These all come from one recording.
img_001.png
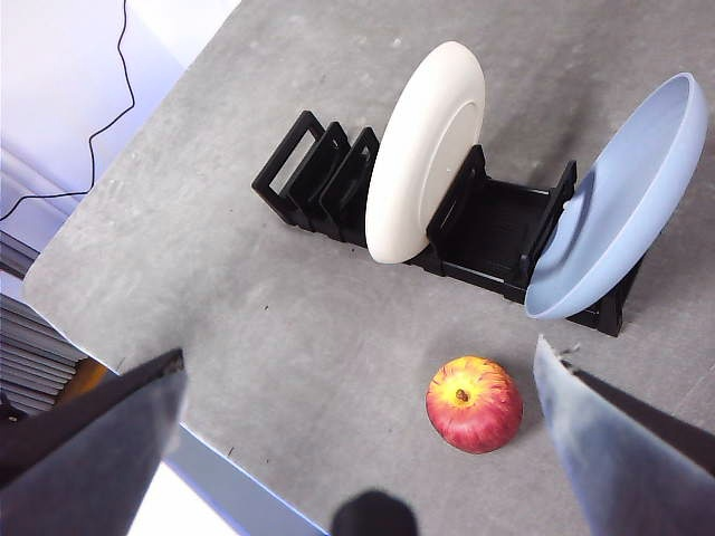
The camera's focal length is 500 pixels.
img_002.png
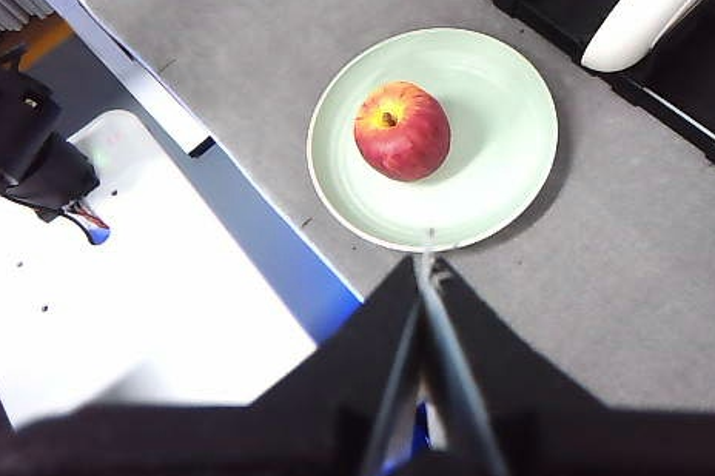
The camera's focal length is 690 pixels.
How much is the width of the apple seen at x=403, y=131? Approximately 78 mm.
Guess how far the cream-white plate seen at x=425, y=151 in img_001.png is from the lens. That's 372 mm.
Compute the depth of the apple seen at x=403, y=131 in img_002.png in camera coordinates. 505 mm or so.
